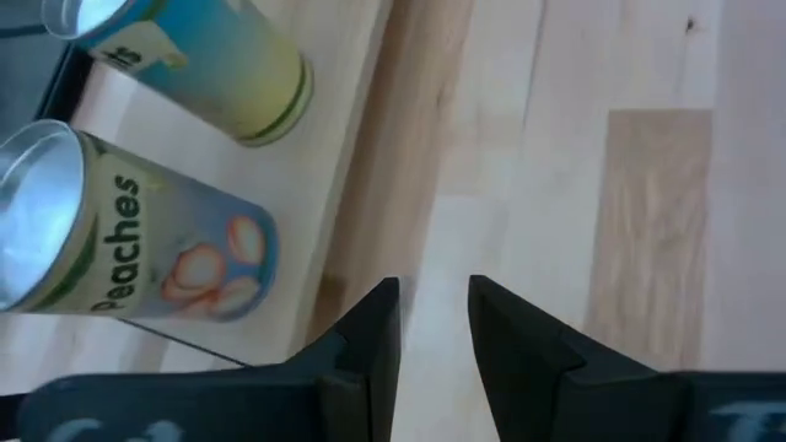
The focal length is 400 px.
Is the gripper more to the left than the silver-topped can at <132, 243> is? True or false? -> false
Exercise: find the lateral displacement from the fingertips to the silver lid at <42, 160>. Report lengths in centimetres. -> For the fingers to line up with the silver lid at <42, 160>, the hand should shift 13.8 cm to the left.
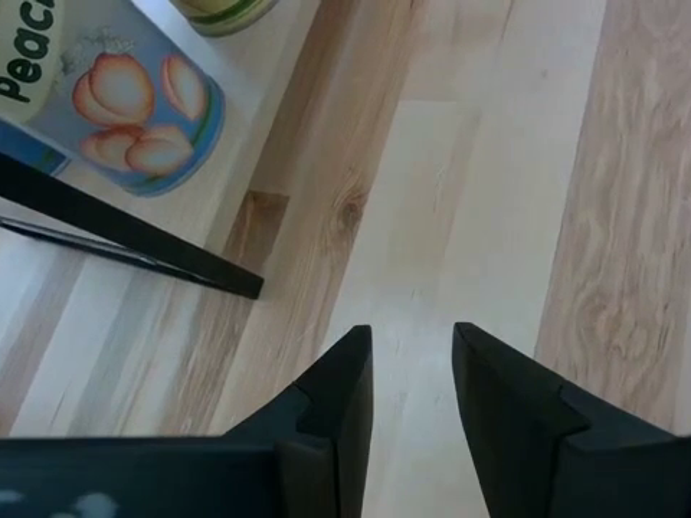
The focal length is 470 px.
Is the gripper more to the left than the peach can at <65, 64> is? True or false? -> false
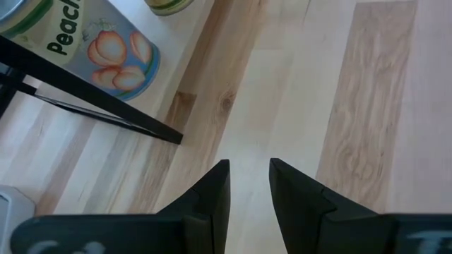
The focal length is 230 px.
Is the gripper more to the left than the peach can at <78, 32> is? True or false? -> false
